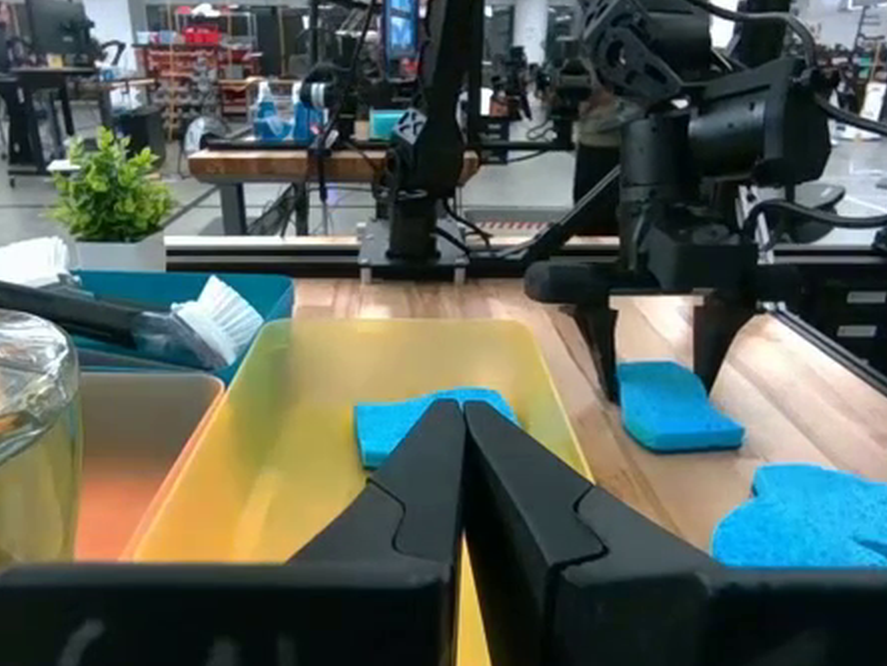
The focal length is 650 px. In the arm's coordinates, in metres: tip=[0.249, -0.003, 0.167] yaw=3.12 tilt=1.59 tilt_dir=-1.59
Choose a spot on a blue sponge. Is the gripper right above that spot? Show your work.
Blue sponge: pixel (826, 519)
Going straight down, the gripper lands: below the image
Offset right in the image ~ 0.219 m
Offset up in the image ~ 0.204 m
Image right, in the arm's axes = (cos(yaw), sin(yaw)) = (cos(3.12), sin(3.12)) = (-1.000, 0.022)
Image up, in the arm's axes = (-sin(yaw), cos(yaw)) = (-0.022, -1.000)
Move = offset right * image right + offset up * image up = 0.219 * (-1.000, 0.022) + 0.204 * (-0.022, -1.000) = (-0.223, -0.199) m
Goal = tip + move = (0.249, -0.003) + (-0.223, -0.199) = (0.026, -0.202) m
Length of the move = sqrt((-0.223)**2 + (-0.199)**2) = 0.299 m
Lined up (within 0.02 m)? 0.299 >= 0.02, so no
